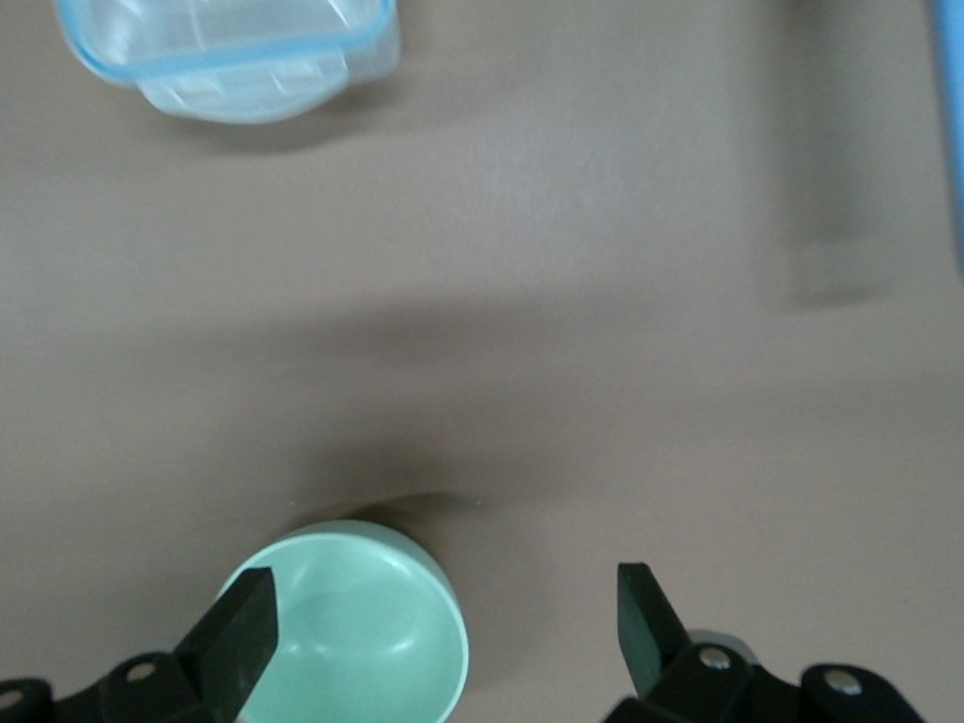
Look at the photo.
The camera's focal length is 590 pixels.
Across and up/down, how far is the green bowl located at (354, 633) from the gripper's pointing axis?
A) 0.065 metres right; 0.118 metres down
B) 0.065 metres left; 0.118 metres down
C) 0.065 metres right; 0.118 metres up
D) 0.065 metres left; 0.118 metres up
B
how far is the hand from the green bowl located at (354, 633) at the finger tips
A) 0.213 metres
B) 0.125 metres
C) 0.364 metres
A
